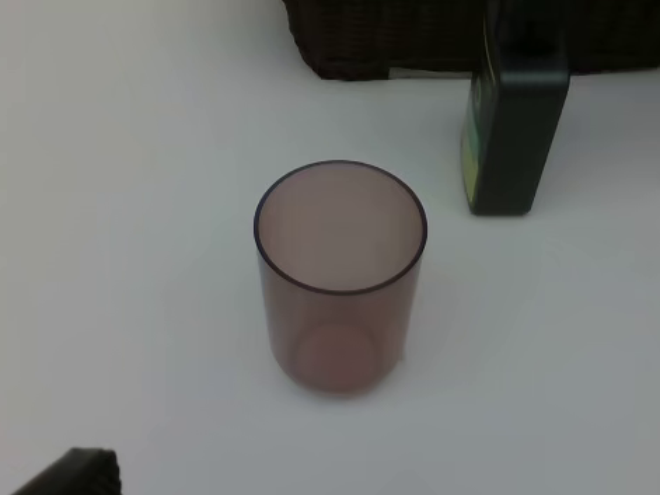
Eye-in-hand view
In top-left-origin pixel coordinates, would checking whether the y of the dark green bottle seen at (519,119) is below the y of the purple-brown cup numerically return true? Answer: yes
Would the purple-brown cup have to move leftward in the image to sit directly above or below the dark green bottle seen at (519,119)? Answer: no
If a printer prints this photo starting from its top edge, which of the purple-brown cup or the dark green bottle seen at (519,119) gets printed first? Answer: the dark green bottle
To shift a digital zoom from framing the purple-brown cup to framing the dark green bottle seen at (519,119), which horizontal direction must the view pan in the image, left or right? Answer: right
